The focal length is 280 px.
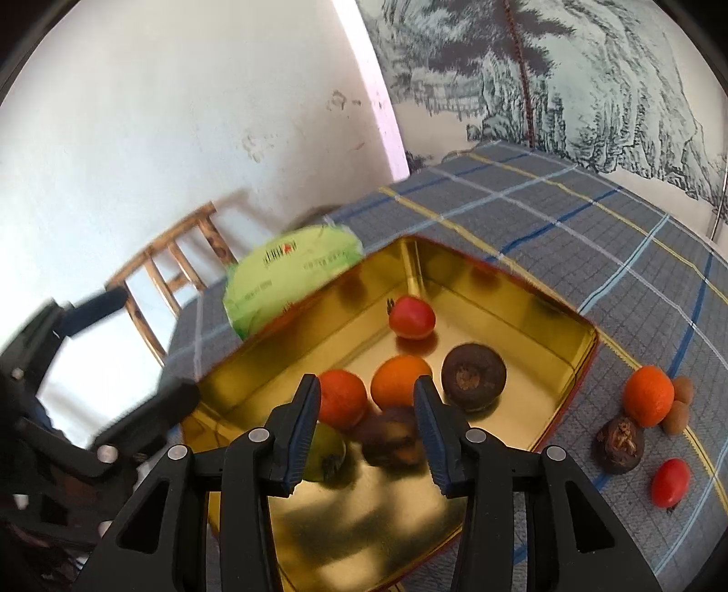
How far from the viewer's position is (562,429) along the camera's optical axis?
5.23 inches

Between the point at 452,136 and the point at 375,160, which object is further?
the point at 375,160

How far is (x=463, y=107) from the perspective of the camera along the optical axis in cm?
57.5

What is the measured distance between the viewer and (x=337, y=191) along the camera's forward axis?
0.947m

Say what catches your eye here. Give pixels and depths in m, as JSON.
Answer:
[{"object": "gold tray", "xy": [501, 292], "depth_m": 0.183}, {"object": "dark round fruit", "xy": [473, 376], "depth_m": 0.153}, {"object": "red fruit", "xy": [412, 319], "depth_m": 0.197}, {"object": "green fruit", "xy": [326, 453], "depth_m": 0.139}]

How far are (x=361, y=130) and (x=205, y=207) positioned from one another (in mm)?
595

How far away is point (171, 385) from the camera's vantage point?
8.6 centimetres

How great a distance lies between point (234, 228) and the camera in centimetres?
82.8

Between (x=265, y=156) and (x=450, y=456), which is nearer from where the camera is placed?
(x=450, y=456)

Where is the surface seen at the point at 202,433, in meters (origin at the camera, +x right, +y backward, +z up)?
(-0.122, -0.169, -0.094)

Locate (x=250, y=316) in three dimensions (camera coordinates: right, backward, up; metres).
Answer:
(-0.096, -0.222, -0.006)

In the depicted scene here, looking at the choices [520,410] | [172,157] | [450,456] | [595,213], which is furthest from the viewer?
[172,157]

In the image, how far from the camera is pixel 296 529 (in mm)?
133

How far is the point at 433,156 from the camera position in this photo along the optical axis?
0.800 metres

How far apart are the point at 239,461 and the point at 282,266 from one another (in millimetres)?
189

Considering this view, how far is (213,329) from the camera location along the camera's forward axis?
299mm

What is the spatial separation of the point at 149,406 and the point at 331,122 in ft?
3.206

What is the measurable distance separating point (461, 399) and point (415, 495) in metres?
0.065
